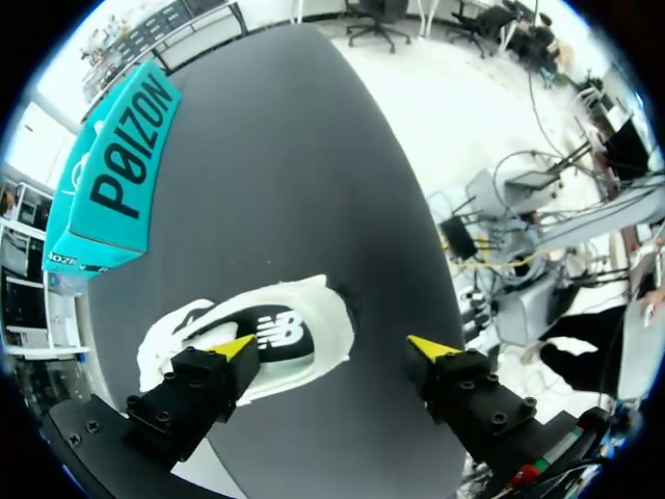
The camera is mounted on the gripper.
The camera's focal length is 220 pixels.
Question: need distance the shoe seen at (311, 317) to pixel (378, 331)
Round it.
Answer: About 0.12 m apart.

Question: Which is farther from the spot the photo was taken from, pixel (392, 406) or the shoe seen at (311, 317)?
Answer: That would be pixel (392, 406).

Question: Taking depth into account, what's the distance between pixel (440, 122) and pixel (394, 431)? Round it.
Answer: Around 1.57 m.

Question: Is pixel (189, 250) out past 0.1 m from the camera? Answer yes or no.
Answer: Yes.

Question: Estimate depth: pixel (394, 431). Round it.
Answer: Close to 0.19 m.

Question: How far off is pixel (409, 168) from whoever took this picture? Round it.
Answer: It's 0.25 m away.

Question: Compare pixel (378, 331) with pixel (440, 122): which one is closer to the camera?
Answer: Pixel (378, 331).

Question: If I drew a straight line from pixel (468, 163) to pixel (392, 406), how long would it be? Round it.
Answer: The distance is about 1.34 m.

